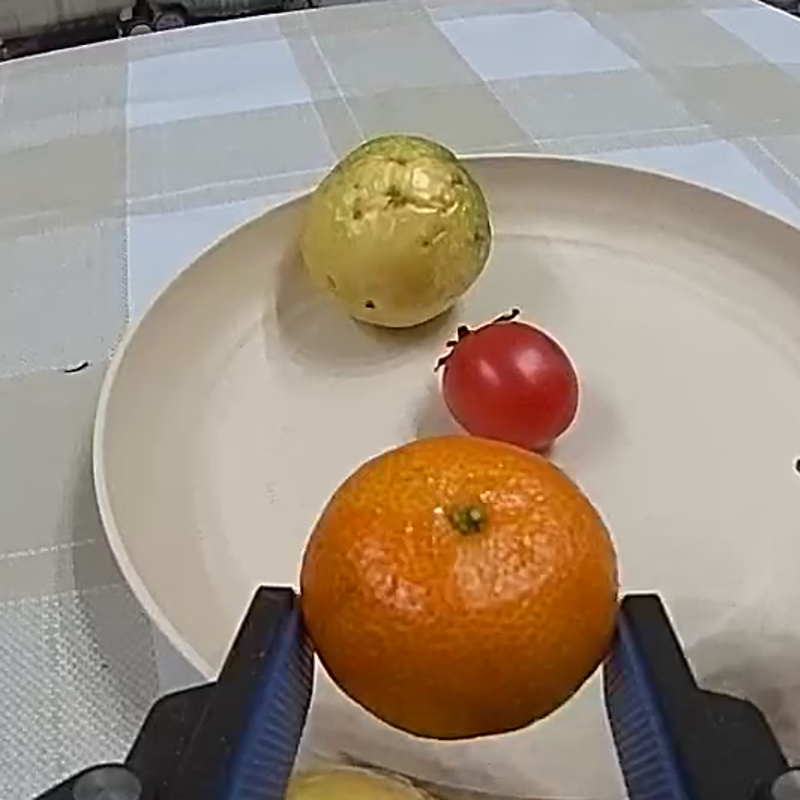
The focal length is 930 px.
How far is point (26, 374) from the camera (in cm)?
23.6
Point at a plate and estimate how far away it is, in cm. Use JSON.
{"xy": [725, 345], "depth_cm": 24.4}
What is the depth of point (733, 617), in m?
0.181
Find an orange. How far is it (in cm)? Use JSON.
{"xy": [460, 589], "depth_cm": 10.4}
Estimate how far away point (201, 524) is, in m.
0.192
